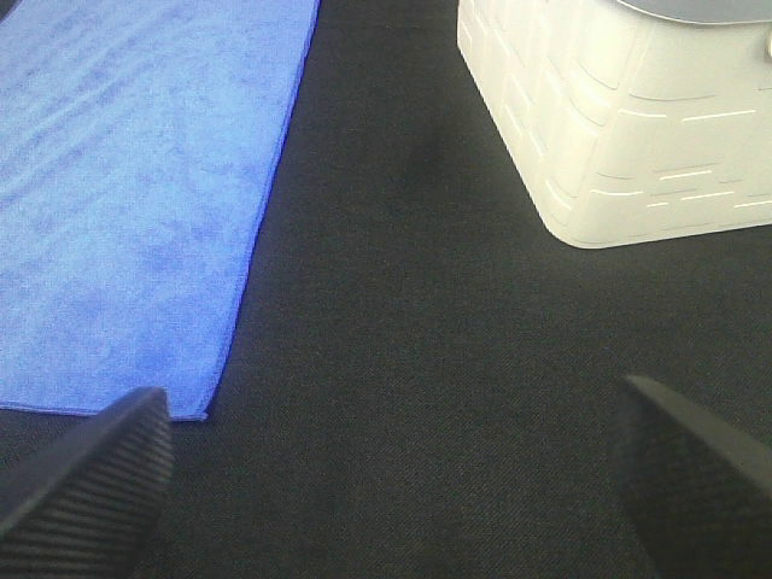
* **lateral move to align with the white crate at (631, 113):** right by 13.8 centimeters
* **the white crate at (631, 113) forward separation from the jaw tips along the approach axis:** 23.5 centimeters
